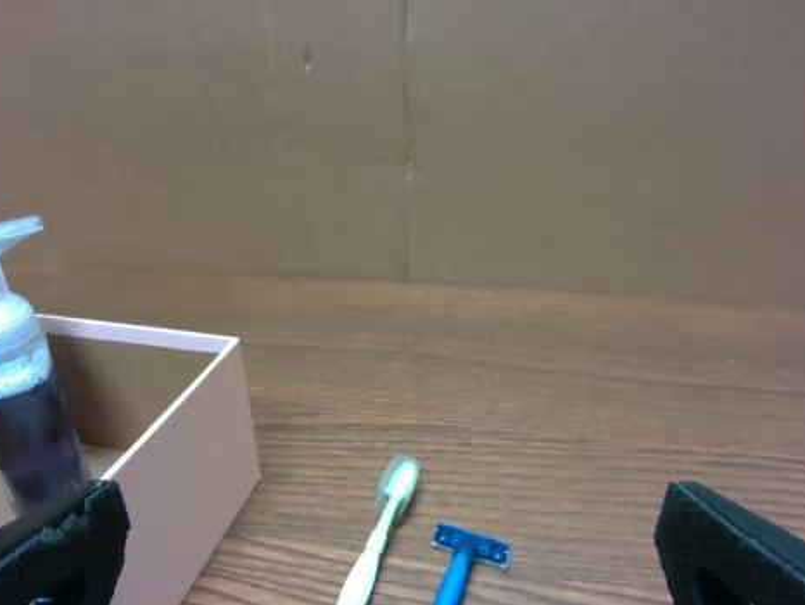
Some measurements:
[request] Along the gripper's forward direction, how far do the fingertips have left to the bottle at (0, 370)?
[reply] 180 millimetres
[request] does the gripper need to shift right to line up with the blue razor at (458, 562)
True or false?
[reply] true
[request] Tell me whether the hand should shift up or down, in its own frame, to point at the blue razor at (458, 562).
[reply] down
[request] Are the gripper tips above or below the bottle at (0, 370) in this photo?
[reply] below
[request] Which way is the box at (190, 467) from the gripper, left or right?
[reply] left
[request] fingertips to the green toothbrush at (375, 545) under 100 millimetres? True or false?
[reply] false
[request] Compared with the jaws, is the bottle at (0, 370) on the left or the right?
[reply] left
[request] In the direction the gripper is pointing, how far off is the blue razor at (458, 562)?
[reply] 132 millimetres
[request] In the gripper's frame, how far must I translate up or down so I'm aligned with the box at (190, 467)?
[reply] down 116 millimetres
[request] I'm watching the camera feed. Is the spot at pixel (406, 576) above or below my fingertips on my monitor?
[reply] below
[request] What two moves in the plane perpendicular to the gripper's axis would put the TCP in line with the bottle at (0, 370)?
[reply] left 204 millimetres and down 81 millimetres
